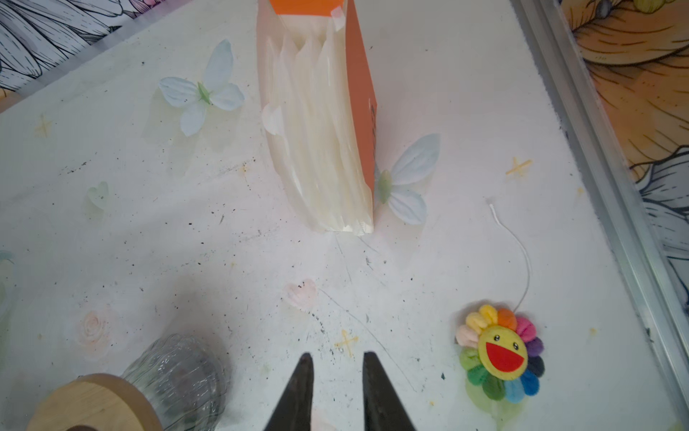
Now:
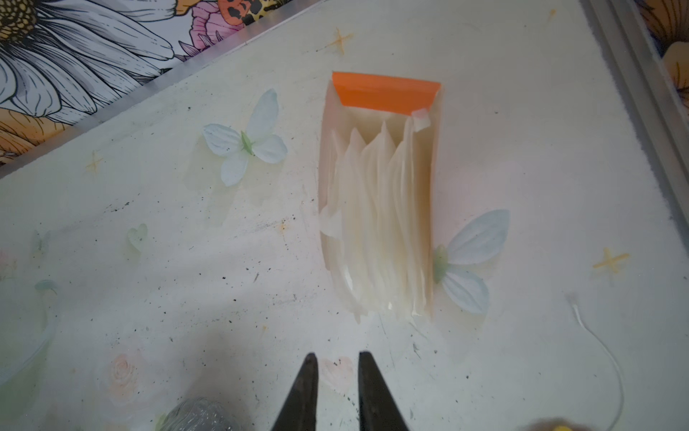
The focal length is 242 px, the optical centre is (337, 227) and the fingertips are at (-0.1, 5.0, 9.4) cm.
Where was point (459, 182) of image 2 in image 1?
[399, 115]
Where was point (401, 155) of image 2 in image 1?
[325, 53]
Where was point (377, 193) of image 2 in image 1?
[310, 89]
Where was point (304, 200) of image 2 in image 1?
[263, 143]
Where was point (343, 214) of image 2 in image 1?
[284, 111]
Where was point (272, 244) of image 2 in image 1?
[235, 186]
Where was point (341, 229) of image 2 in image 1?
[283, 127]
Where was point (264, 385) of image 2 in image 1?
[236, 316]
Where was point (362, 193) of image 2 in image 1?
[296, 88]
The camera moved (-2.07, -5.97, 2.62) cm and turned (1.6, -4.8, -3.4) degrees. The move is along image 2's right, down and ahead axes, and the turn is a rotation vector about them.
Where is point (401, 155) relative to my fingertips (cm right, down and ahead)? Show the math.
Match in image 1: (325, 53)
Lens distortion: small, but non-square pixels can throw off triangulation
Depth by eye ≈ 11.2 cm
Right of the camera ≈ 2.9 cm
Down from the camera ≈ -3.1 cm
From the fingertips = (right, down, depth) - fingertips = (2.9, -3.1, 11.2) - (-0.1, 5.0, 9.4) = (3.0, -8.1, 1.8) cm
If I closed now, would that point be between the fingertips? no
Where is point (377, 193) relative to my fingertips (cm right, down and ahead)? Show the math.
Match in image 1: (310, 89)
Lens distortion: small, but non-square pixels can throw off triangulation
Depth by eye ≈ 12.0 cm
Right of the camera = (x - centre x) · depth / focal length = (377 - 337) · 12.0 / 242 = 2.0 cm
Down from the camera = (y - centre y) · depth / focal length = (193 - 227) · 12.0 / 242 = -1.7 cm
From the fingertips = (right, down, depth) - fingertips = (2.0, -1.7, 12.0) - (-0.1, 5.0, 9.4) = (2.1, -6.7, 2.6) cm
If I closed now, would that point be between the fingertips? no
